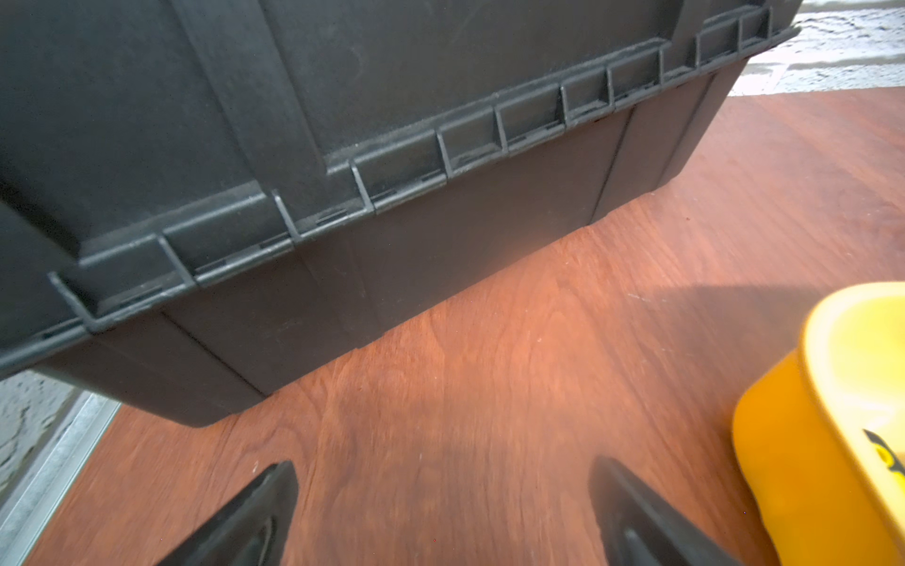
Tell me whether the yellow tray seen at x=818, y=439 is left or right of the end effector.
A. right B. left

A.

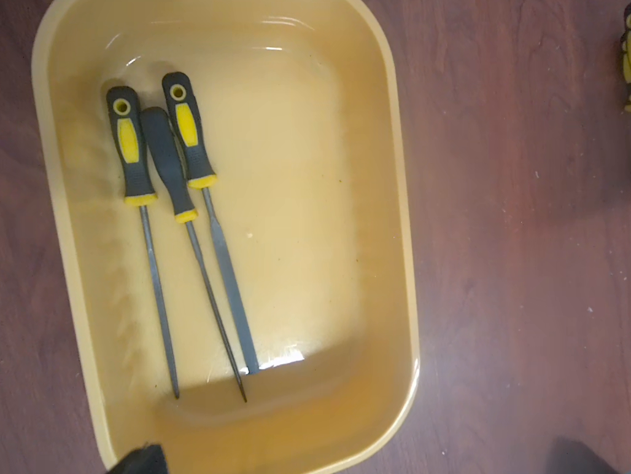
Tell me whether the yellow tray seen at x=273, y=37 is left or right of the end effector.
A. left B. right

A.

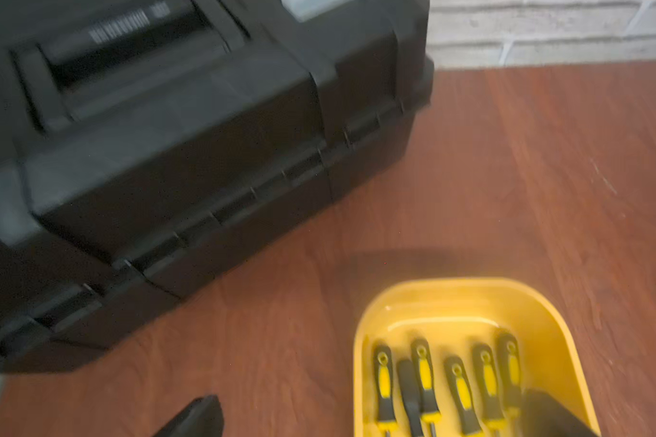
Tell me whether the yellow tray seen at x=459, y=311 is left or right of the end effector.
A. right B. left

A.

